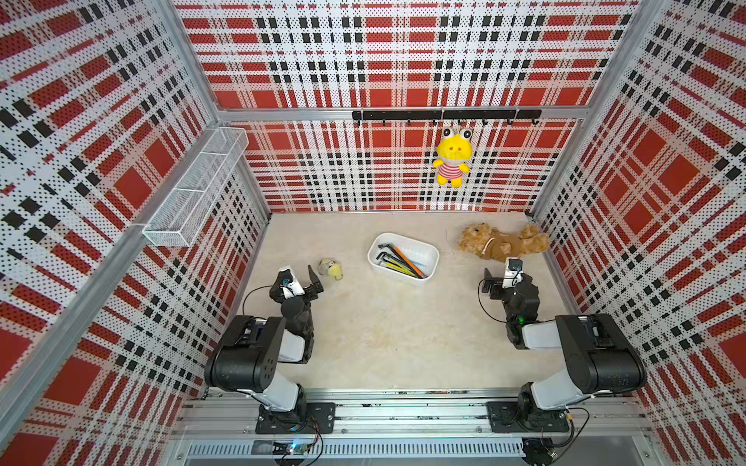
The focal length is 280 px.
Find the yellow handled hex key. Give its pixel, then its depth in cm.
(391, 265), 106.0 cm
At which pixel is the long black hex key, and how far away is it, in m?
(401, 263), 1.057 m
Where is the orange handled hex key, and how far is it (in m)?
(396, 249), 1.091 m
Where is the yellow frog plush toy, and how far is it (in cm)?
(454, 147), 93.1 cm
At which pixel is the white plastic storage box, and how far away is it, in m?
(407, 259), 1.066 m
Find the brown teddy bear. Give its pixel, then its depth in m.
(481, 239), 1.030 m
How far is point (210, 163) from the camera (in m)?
0.859
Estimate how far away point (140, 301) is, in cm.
64.9
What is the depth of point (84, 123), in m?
0.535
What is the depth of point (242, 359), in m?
0.461
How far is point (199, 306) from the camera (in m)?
0.849
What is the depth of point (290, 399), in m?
0.630
